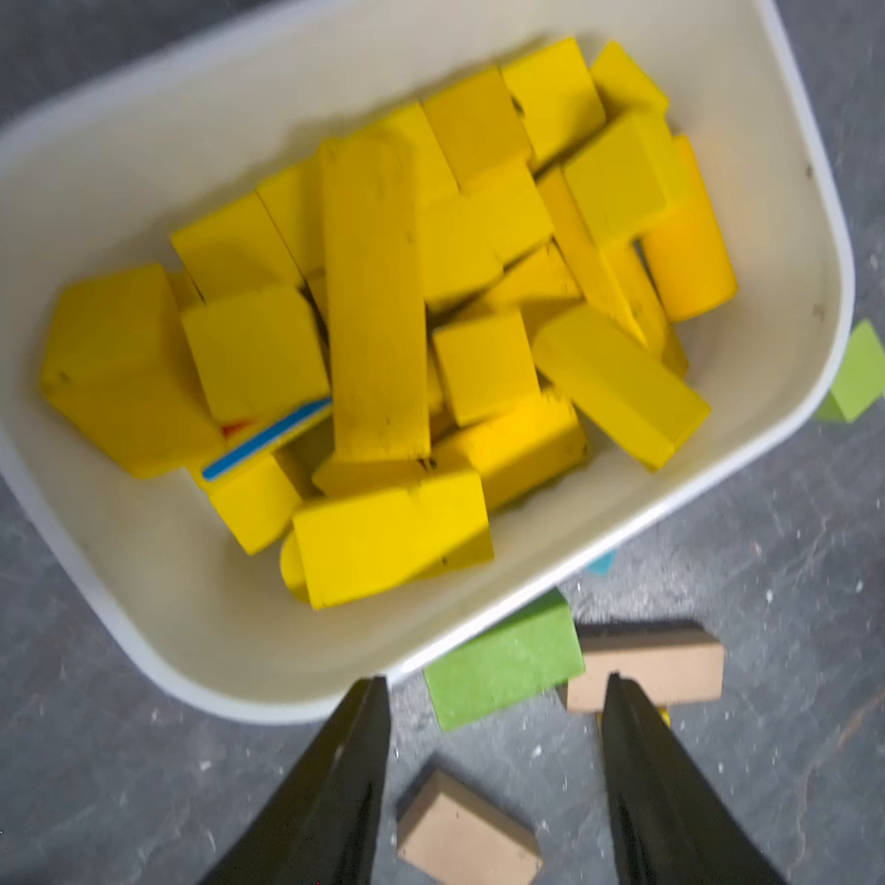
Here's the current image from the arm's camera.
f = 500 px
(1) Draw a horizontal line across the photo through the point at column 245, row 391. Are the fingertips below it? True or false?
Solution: True.
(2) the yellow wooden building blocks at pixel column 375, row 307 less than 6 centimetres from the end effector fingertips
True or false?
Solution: False.
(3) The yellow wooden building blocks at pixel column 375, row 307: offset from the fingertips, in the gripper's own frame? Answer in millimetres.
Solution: Move the gripper 36 millimetres to the left, 50 millimetres up and 91 millimetres forward.
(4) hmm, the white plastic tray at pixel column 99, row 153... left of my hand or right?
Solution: Easy: left.
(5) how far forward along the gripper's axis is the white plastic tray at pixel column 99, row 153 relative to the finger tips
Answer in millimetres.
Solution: 82 millimetres.
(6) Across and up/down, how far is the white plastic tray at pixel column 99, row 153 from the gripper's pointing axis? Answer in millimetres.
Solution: The in-plane displacement from the gripper axis to the white plastic tray at pixel column 99, row 153 amounts to 102 millimetres to the left and 90 millimetres up.
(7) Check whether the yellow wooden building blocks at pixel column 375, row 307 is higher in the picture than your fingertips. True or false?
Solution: True.
